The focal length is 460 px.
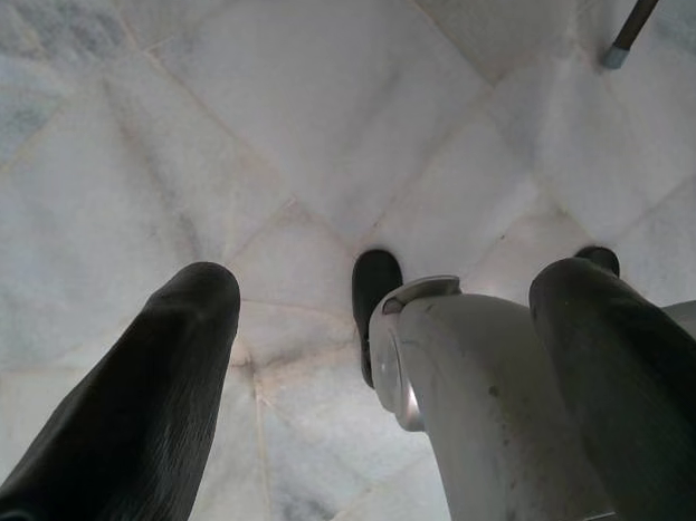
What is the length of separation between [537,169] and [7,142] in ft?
2.25

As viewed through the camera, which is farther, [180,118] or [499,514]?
[180,118]

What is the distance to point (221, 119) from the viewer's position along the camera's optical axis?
57.7cm

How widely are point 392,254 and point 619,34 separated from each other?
384mm

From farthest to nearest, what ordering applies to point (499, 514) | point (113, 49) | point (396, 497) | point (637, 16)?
point (396, 497)
point (113, 49)
point (637, 16)
point (499, 514)

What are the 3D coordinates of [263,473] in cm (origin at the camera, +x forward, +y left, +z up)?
(62.5, 11.7, -29.5)

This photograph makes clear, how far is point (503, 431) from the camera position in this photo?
12.7cm

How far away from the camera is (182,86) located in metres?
0.57

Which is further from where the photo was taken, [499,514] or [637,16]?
[637,16]

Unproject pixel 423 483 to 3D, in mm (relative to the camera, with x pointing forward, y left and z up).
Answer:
(625, -106, -311)

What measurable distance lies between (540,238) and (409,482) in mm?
380

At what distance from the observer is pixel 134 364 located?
6.5 centimetres

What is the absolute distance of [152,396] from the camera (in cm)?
6.1

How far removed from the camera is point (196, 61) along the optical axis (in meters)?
0.57

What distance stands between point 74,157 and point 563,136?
0.63 metres

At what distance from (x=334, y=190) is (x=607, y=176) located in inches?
14.18

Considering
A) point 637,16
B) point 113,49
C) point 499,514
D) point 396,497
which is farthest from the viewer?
point 396,497

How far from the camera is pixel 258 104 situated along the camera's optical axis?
0.57 m

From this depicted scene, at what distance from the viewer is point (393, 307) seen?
348 mm

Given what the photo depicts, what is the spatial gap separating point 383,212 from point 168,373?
0.54m

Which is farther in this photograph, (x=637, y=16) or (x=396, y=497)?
(x=396, y=497)

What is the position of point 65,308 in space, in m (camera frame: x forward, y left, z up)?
(0.606, 0.377, -0.064)

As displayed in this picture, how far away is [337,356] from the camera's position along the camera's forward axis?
60.7 centimetres
